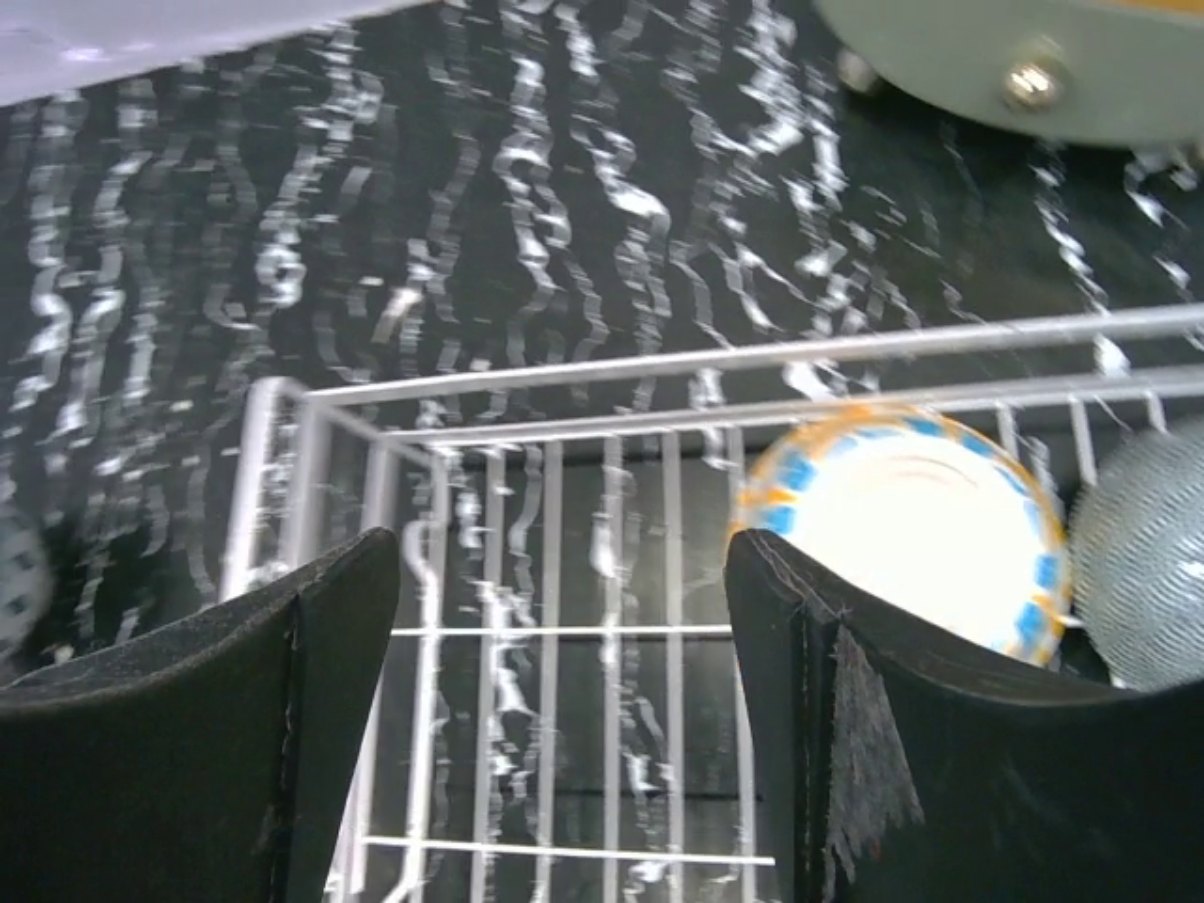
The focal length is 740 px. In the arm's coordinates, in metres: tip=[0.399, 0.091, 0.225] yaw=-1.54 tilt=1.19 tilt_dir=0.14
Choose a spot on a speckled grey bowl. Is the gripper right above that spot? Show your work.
Speckled grey bowl: pixel (1139, 522)
Where the gripper would land: (693, 619)
Gap right in the picture ≈ 0.155 m
Gap up in the picture ≈ 0.020 m
Picture right, in the arm's axes = (cos(yaw), sin(yaw)) = (cos(-1.54), sin(-1.54)) = (0.031, -1.000)
Picture up, in the arm's axes = (-sin(yaw), cos(yaw)) = (1.000, 0.031)
Move = gap right × picture right + gap up × picture up = 0.155 × (0.031, -1.000) + 0.020 × (1.000, 0.031) = (0.025, -0.154) m
Target = tip + move = (0.399, 0.091) + (0.025, -0.154) = (0.424, -0.063) m
Length of the move = √(0.025² + (-0.154)²) = 0.156 m
Lined up (within 0.02 m)? 0.156 ≥ 0.02, so no
